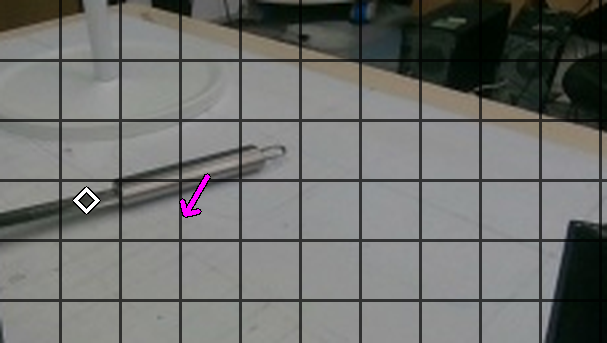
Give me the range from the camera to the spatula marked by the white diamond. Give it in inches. 12.8 in
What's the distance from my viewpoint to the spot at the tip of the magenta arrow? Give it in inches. 13.2 in
